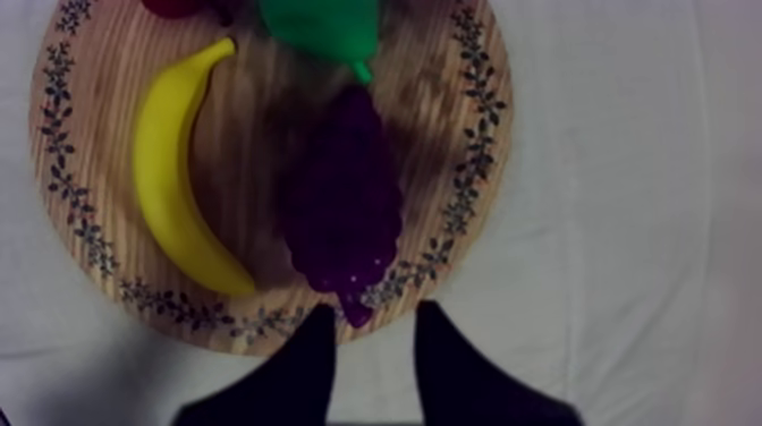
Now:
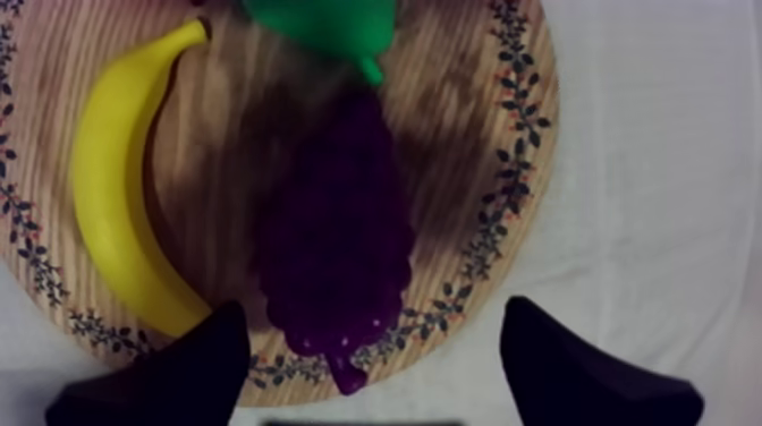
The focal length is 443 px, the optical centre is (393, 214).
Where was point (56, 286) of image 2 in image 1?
[108, 259]
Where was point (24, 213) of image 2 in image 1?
[81, 198]
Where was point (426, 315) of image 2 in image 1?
[418, 266]
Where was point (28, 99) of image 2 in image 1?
[86, 102]
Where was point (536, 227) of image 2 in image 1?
[503, 191]
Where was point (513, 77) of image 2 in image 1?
[473, 71]
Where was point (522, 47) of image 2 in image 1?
[479, 46]
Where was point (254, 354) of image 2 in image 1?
[279, 307]
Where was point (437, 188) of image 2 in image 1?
[419, 161]
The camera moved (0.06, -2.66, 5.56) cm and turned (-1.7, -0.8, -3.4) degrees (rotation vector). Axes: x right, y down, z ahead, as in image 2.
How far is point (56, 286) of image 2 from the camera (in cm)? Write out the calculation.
Match in image 1: (108, 259)
Lens distortion: too large to triangulate
Depth by eye ~ 17.5 cm
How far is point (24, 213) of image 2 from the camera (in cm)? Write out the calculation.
Match in image 1: (81, 198)
Lens distortion: too large to triangulate
Depth by eye ~ 16.3 cm
